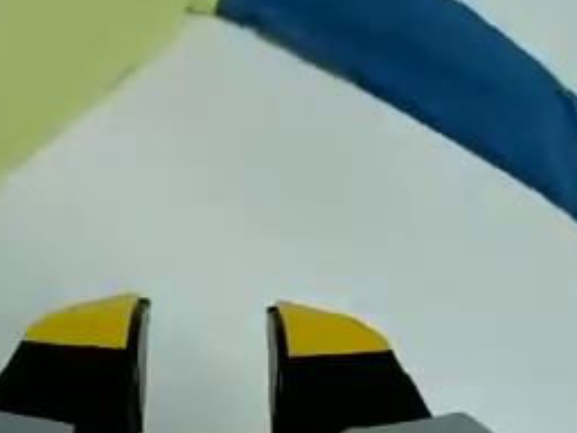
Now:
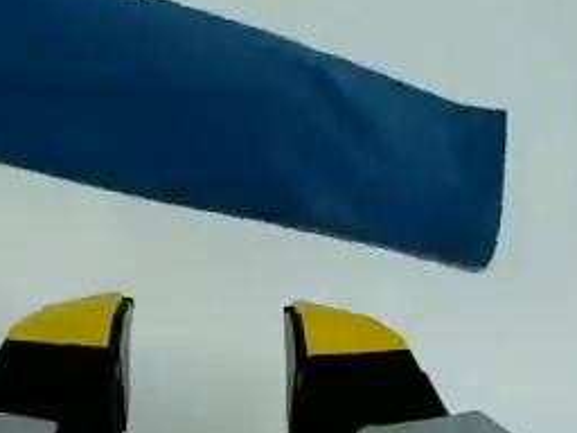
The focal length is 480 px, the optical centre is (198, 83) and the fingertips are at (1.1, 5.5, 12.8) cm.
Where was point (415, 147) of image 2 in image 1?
out of view
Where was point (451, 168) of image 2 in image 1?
out of view
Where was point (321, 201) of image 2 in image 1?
[561, 186]
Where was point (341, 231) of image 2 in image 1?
[569, 210]
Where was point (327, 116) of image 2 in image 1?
[568, 130]
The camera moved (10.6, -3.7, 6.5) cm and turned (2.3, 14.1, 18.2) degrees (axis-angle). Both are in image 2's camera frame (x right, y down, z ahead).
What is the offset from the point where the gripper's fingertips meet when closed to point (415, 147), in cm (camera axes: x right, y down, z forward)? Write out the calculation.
Match in image 1: out of view, so can't triangulate
Depth ≈ 19.6 cm
Right of the camera ≈ 9.6 cm
Down from the camera ≈ 2.8 cm
Offset = (right, down, depth) - fingertips = (9.6, 2.8, 19.6) - (1.1, 5.5, 12.8) = (8.5, -2.7, 6.8) cm
Would closing now pinch that exact spot? no
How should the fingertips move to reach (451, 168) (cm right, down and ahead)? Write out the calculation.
Match in image 1: out of view, so can't triangulate
Depth ≈ 18.9 cm
Right of the camera ≈ 11.2 cm
Down from the camera ≈ 3.7 cm
Offset = (right, down, depth) - fingertips = (11.2, 3.7, 18.9) - (1.1, 5.5, 12.8) = (10.1, -1.8, 6.1) cm
Would closing now pinch that exact spot? no
